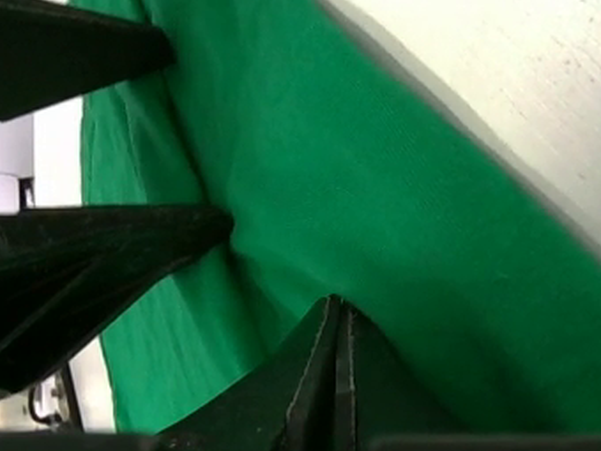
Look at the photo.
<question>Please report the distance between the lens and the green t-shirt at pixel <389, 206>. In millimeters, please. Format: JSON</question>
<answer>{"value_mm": 131}</answer>
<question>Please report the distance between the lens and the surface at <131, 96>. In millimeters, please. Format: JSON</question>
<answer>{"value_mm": 261}</answer>
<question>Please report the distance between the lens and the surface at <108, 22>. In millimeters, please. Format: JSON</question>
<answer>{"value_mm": 232}</answer>
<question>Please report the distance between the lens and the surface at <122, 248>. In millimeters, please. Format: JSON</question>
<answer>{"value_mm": 194}</answer>
